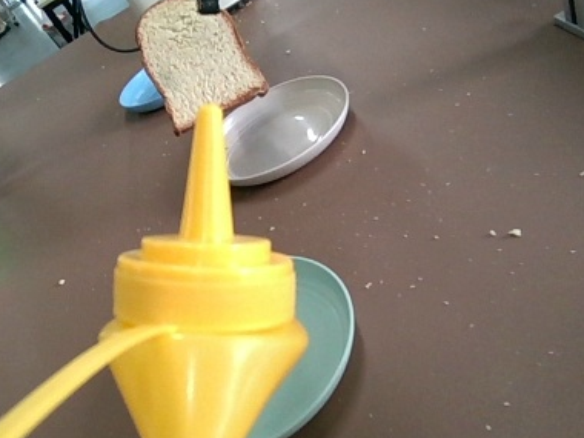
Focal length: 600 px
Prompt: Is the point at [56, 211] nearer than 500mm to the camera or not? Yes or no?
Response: No

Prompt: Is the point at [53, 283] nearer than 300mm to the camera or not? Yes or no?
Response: No

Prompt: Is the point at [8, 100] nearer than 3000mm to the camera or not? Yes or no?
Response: Yes

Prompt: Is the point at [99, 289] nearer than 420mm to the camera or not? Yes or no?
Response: No

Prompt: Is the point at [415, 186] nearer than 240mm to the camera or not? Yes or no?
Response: No

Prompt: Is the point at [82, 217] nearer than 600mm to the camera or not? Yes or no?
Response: No

